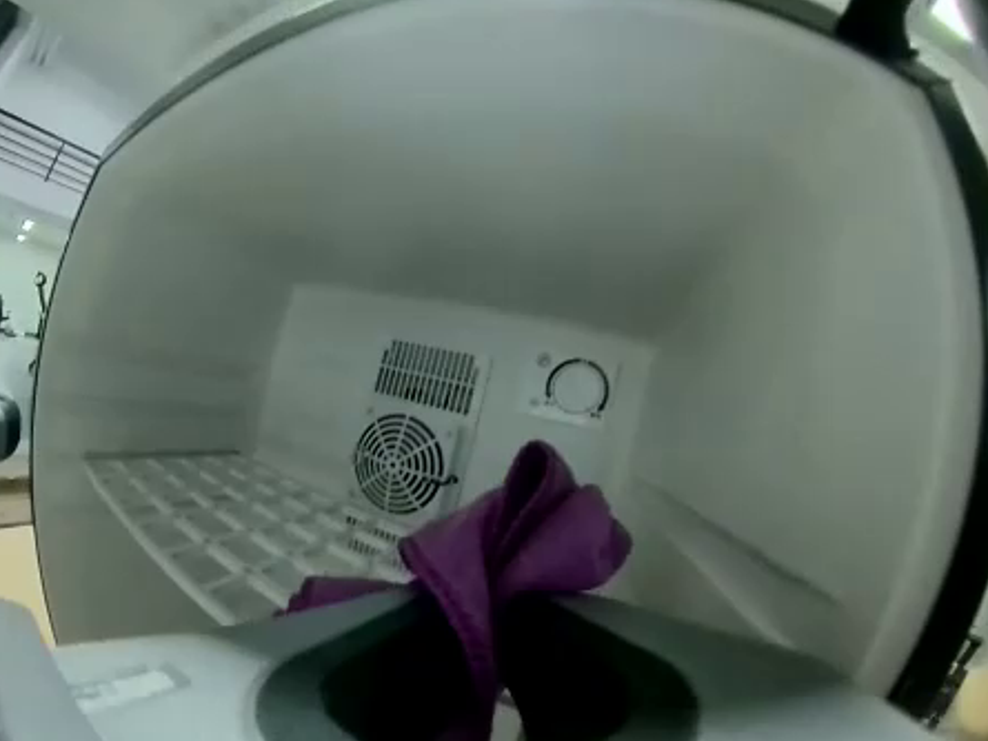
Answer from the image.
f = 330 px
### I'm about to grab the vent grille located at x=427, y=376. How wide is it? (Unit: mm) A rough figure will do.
48 millimetres

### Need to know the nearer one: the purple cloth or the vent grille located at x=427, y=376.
the purple cloth

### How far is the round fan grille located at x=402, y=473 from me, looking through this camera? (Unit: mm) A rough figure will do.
256 millimetres

